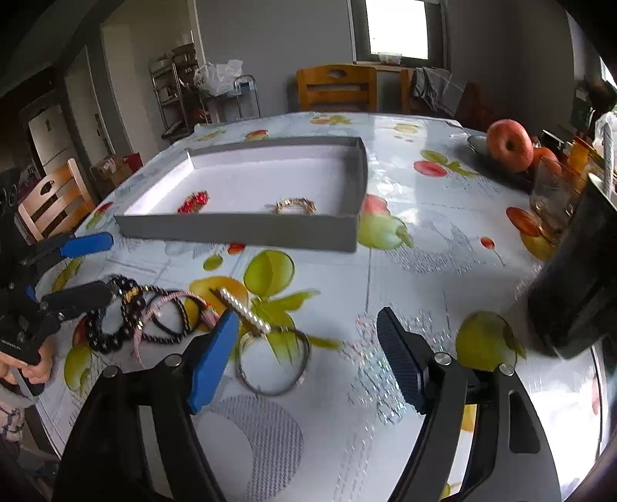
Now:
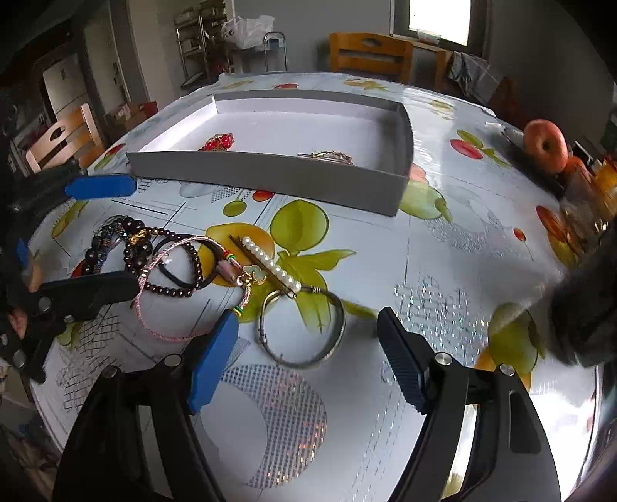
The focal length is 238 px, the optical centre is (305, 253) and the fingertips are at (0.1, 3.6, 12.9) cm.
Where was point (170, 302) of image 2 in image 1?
[164, 350]
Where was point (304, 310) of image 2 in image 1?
[276, 347]
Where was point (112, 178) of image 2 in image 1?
[104, 236]
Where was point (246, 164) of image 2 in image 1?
[220, 223]
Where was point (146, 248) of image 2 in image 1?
[140, 303]
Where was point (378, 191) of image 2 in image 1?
[335, 233]
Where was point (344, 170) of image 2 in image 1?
[304, 220]
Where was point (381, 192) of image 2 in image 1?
[338, 234]
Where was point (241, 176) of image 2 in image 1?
[216, 234]
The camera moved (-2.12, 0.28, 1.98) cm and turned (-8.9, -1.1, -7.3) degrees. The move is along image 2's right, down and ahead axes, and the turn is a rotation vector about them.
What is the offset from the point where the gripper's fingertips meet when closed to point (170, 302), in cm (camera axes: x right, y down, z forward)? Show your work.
In image 1: (164, 350)
Lens distortion: too large to triangulate
Estimated depth ≈ 13.4 cm
Right of the camera ≈ -8.8 cm
Down from the camera ≈ 3.2 cm
From the fingertips = (right, down, depth) − fingertips = (-8.8, 3.2, 13.4) − (0.1, 3.6, 12.9) = (-8.9, -0.4, 0.5) cm
Would the fingertips close on that exact spot? no
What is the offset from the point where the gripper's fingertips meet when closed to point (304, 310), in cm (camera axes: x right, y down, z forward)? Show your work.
In image 1: (276, 347)
Lens distortion: too large to triangulate
Estimated depth ≈ 12.9 cm
Right of the camera = (x − centre x) × depth ÷ focal length = (304 − 305) × 12.9 ÷ 238 = -0.1 cm
Down from the camera = (y − centre y) × depth ÷ focal length = (310 − 253) × 12.9 ÷ 238 = 3.1 cm
From the fingertips = (right, down, depth) − fingertips = (-0.1, 3.1, 12.9) − (0.1, 3.6, 12.9) = (-0.2, -0.5, 0.0) cm
Would the fingertips close on that exact spot? yes
